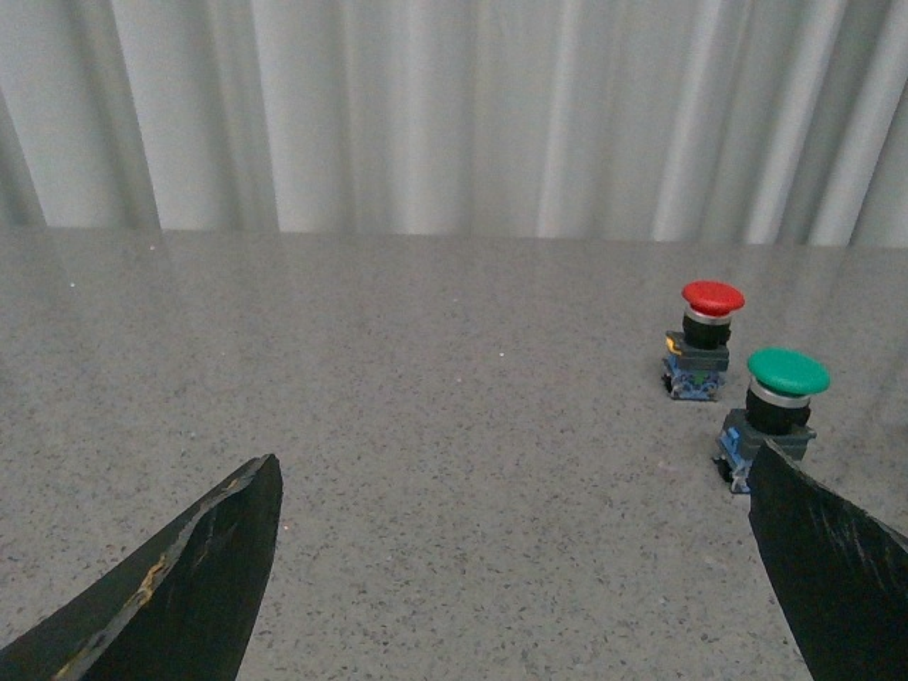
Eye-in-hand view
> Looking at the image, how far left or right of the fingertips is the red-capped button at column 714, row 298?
Right by 15.6 cm
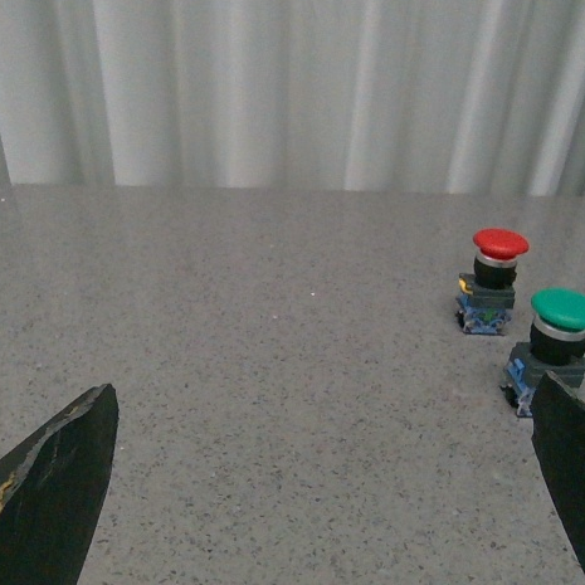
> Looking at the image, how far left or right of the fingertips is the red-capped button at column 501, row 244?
Right by 15.6 cm
